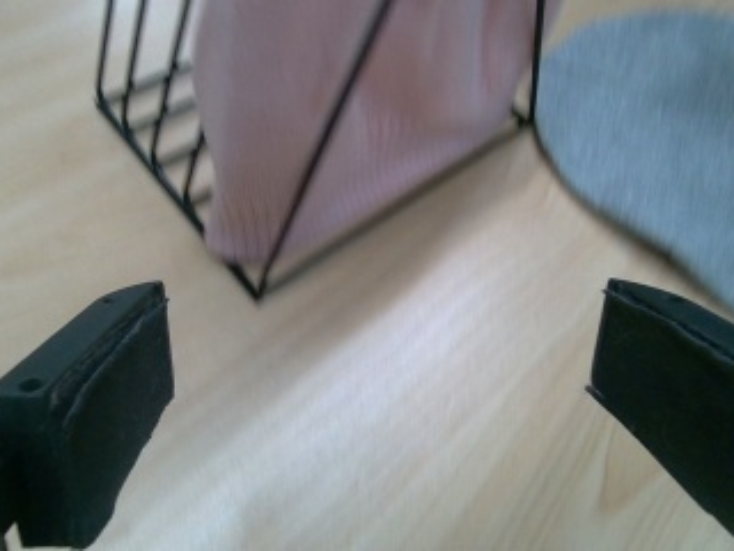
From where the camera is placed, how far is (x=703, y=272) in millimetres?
249

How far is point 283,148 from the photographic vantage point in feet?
0.57

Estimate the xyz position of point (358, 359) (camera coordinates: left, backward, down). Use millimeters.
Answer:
(4, -207, 35)

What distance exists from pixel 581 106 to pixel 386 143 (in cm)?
14.8

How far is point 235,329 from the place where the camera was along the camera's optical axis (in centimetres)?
20.8

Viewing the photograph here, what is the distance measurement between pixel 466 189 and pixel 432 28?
3.79 inches

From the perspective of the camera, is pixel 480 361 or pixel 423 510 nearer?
pixel 423 510

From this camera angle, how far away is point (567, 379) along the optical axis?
0.21 meters

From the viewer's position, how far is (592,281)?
24.0 cm

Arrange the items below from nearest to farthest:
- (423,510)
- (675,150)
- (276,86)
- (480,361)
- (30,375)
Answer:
(30,375) → (276,86) → (423,510) → (480,361) → (675,150)

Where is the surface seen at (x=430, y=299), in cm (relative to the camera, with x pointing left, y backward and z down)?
(-2.8, -22.6, 1.1)

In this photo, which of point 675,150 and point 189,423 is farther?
point 675,150

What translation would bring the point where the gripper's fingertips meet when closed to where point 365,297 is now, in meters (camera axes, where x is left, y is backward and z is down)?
(0.002, -0.109, 0.002)

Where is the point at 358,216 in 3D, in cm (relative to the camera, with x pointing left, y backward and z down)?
(0.4, -24.5, -2.9)

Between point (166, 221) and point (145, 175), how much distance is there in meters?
0.03

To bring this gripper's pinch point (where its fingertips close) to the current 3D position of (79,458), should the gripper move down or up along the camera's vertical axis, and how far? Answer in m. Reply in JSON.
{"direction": "down", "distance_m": 0.017}

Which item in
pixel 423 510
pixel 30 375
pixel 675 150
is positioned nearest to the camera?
pixel 30 375

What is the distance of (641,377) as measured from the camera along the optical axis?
88 mm

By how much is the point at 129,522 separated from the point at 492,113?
0.794 feet

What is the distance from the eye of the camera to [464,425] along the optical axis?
0.645 ft

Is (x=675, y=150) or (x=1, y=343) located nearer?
(x=1, y=343)

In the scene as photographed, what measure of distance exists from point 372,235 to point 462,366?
0.07 m

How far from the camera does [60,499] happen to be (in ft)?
0.20

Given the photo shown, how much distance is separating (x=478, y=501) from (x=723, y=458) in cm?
12.3

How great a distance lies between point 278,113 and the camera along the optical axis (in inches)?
6.44

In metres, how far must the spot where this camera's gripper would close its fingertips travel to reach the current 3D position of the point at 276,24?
0.09

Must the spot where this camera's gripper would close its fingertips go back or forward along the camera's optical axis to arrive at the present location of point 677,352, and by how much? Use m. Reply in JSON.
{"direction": "back", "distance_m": 0.034}
